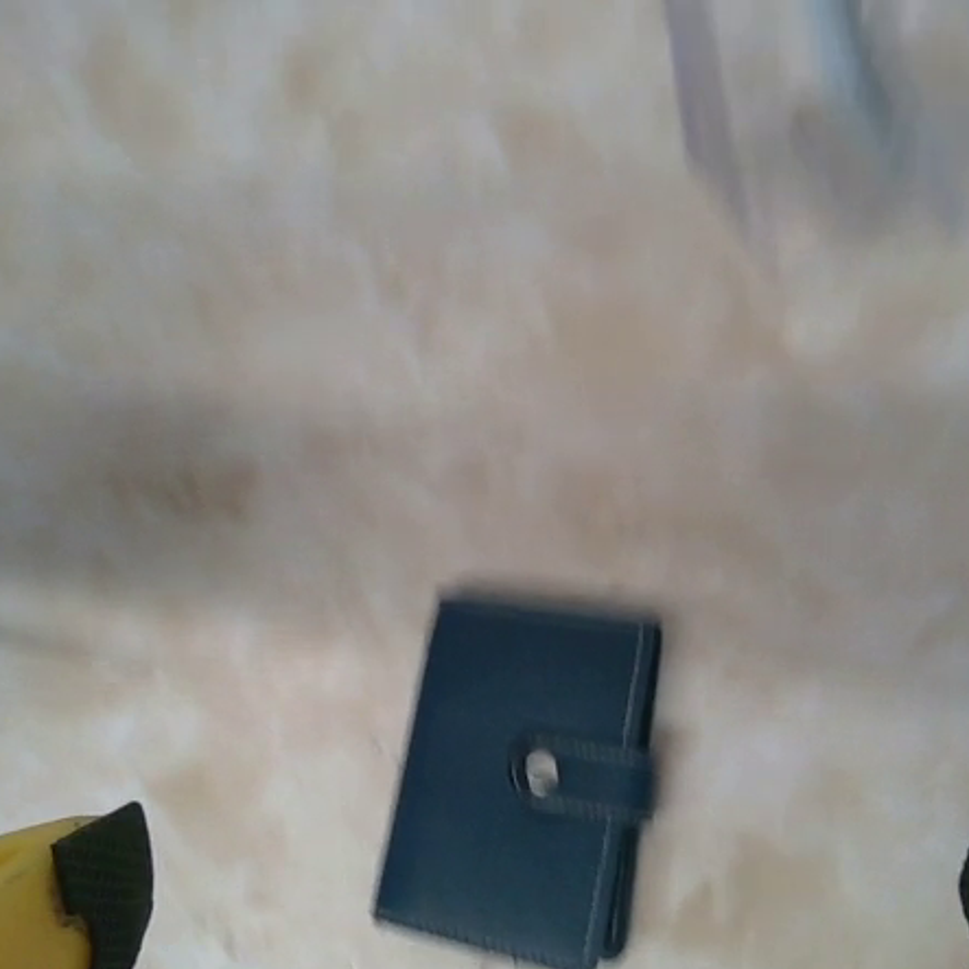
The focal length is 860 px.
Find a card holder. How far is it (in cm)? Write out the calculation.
Pixel: (526, 803)
Opposite edges: (494, 952), (563, 604)
Apparent size = sqrt((563 - 494)^2 + (952 - 604)^2) = 355 px
Physical size: about 10.4 cm
Distance = focal length * physical size / apparent size = 860 * 10.4 / 355 = 25.2 cm
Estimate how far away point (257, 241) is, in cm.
38.2
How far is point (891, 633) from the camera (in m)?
0.260
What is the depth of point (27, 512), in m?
0.368
